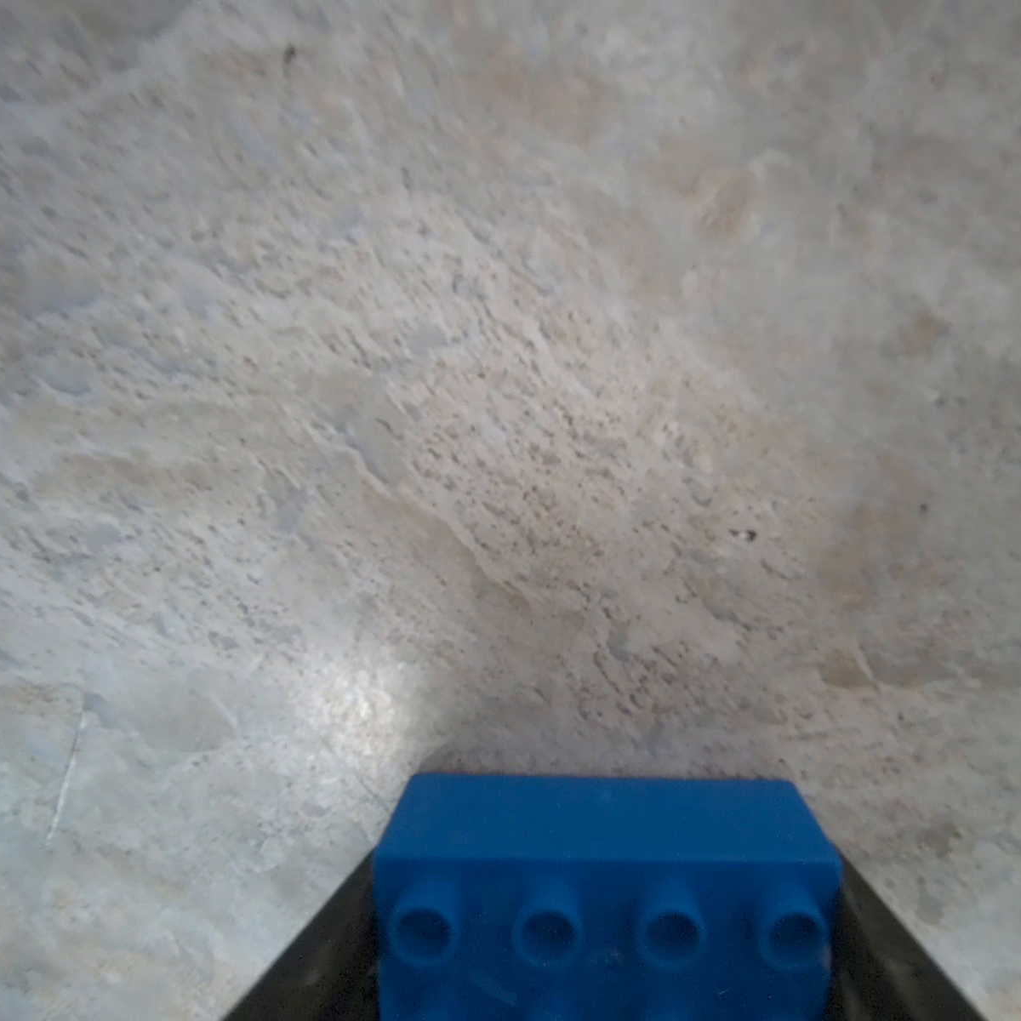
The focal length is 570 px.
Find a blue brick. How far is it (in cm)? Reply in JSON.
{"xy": [569, 898], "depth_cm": 7.6}
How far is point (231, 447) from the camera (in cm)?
9.0
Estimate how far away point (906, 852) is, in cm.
10.4
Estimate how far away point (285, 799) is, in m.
0.100
